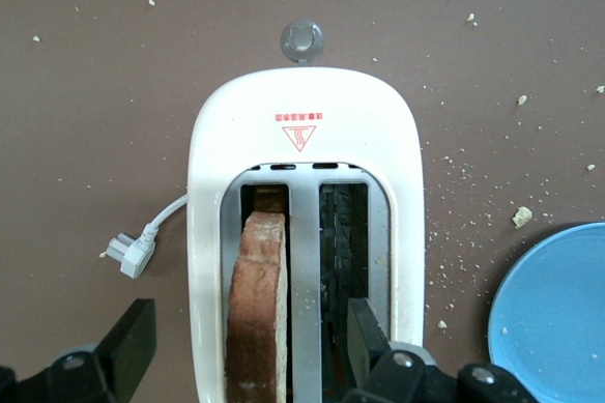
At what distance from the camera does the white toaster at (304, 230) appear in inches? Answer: 8 inches.
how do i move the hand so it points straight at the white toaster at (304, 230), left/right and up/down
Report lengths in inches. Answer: 1 inch to the right and 1 inch up.
